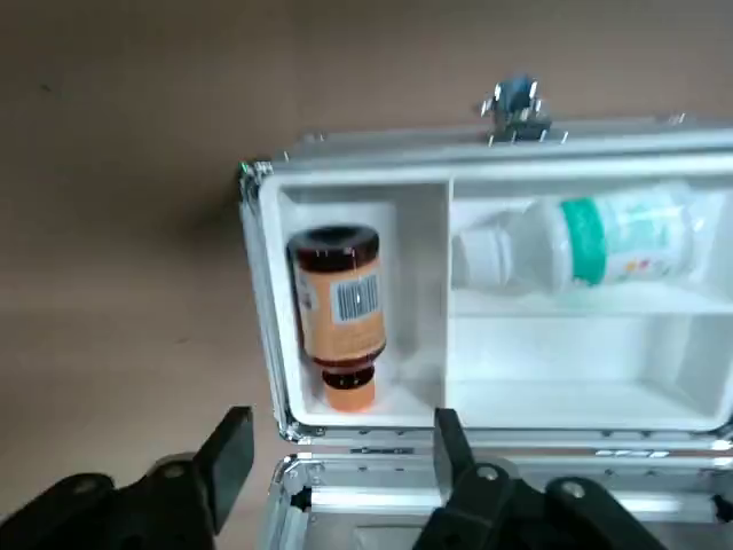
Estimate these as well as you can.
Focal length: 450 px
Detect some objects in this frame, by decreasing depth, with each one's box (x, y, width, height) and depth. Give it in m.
1. silver first aid case: [239, 112, 494, 438], 0.267 m
2. brown medicine bottle: [289, 226, 97, 185], 0.210 m
3. white plastic bottle: [455, 183, 249, 109], 0.196 m

